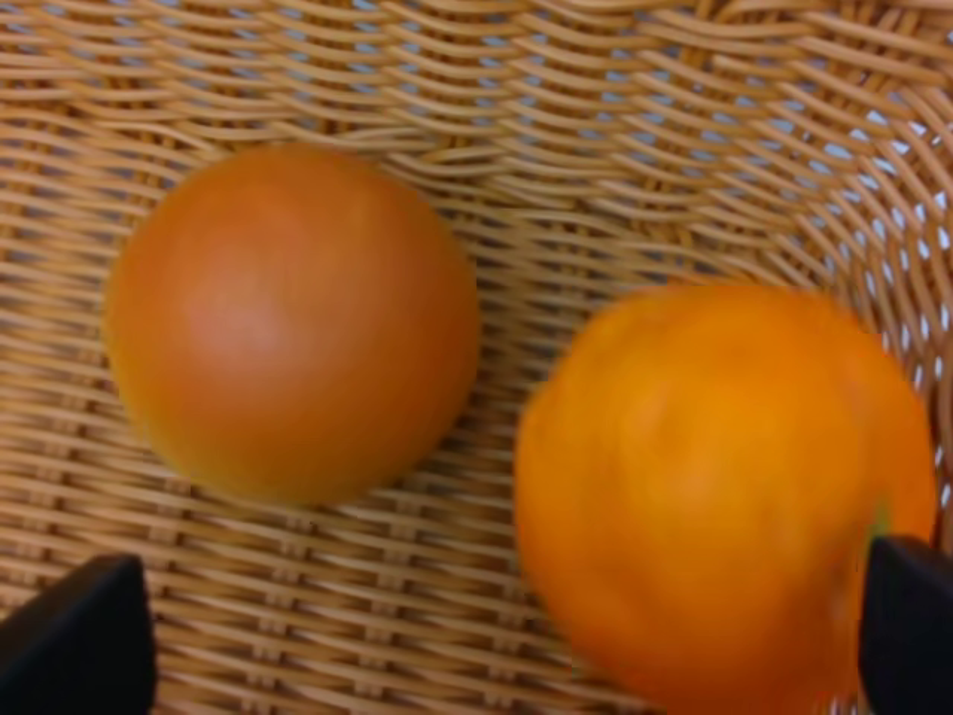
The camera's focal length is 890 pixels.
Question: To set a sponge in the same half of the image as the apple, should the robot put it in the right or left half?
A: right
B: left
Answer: B

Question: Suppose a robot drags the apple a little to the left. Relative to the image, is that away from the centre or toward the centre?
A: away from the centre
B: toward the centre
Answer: A

